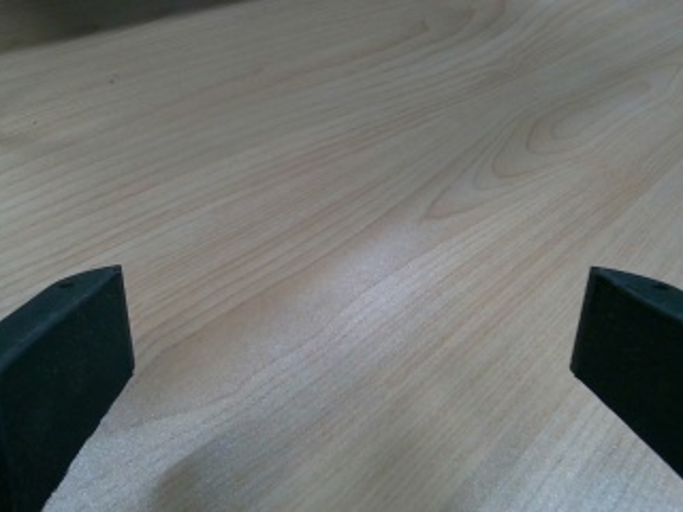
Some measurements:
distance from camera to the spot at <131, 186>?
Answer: 18.6 centimetres
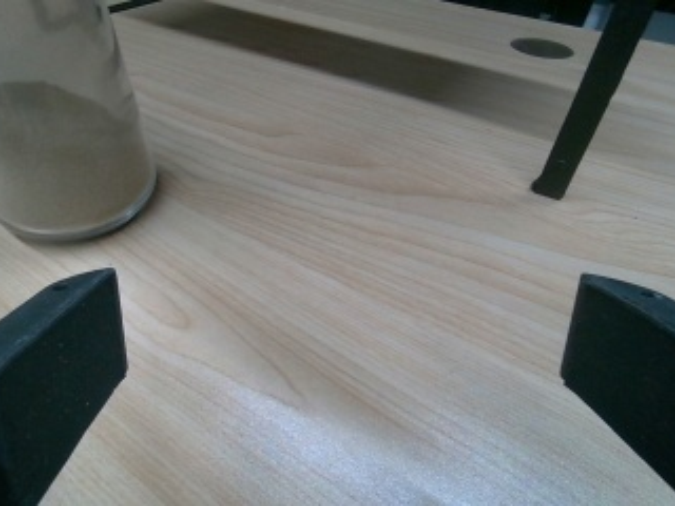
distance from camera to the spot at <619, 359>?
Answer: 8.0 centimetres
